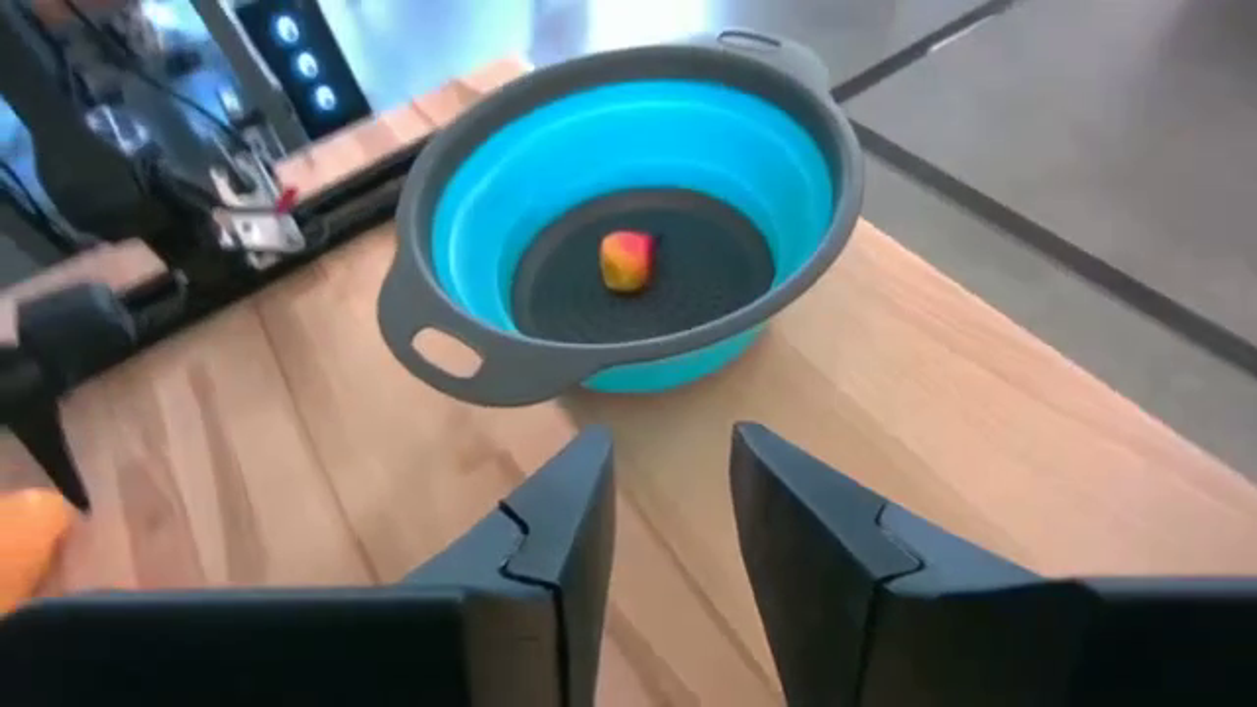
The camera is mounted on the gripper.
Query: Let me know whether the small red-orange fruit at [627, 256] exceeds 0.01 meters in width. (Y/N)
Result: Y
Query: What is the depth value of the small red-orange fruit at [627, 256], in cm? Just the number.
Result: 31.9
